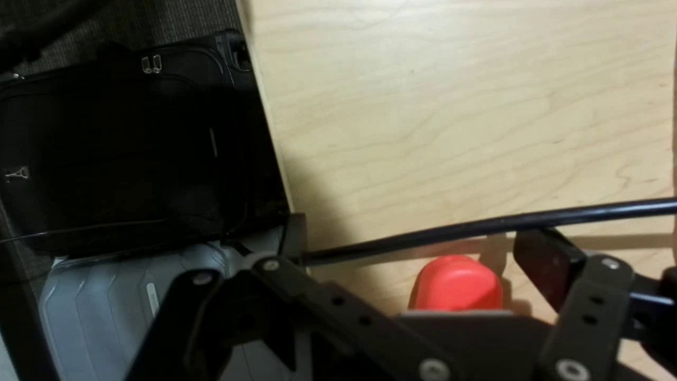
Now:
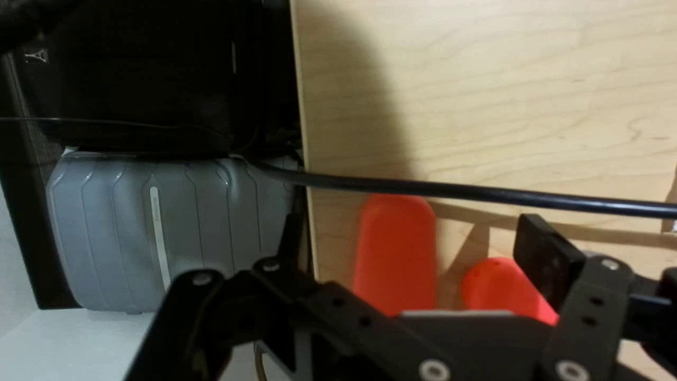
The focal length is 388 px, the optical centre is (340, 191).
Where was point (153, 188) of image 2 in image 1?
[150, 284]
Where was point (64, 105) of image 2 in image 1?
[50, 217]
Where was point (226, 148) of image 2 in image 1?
[218, 231]
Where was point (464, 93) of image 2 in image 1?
[450, 173]
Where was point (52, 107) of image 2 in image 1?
[37, 221]
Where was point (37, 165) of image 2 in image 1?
[27, 280]
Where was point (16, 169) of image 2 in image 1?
[5, 289]
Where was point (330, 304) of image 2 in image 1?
on the gripper
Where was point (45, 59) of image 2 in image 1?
[26, 175]
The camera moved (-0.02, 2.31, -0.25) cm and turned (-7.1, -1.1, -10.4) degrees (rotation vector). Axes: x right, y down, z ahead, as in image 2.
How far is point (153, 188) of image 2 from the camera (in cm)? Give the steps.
In image 1: (150, 284)
Lens distortion: small
Without the rotation = (150, 284) rotated by (7.1, 1.1, 10.4) degrees = (153, 200)
Disparity in y = 200 - 188 = 12 px
Pixels from centre = 200 - 191 = 9 px
Depth = (focal length · move down - pixels from centre · move ahead) / disparity = (388 · 2.31 - 9 · (-0.25)) / 12 = (896.28 - (-2.25)) / 12 = 898.53 / 12 = 74.9 cm
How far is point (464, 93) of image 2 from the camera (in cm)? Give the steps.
In image 1: (450, 173)
Lens distortion: small
Without the rotation = (450, 173) rotated by (7.1, 1.1, 10.4) degrees = (465, 146)
Disparity in y = 146 - 93 = 53 px
Pixels from centre = 146 - 191 = -45 px
Depth = (focal length · move down - pixels from centre · move ahead) / disparity = (388 · 2.31 - (-45) · (-0.25)) / 53 = (896.28 - 11.25) / 53 = 885.03 / 53 = 16.7 cm
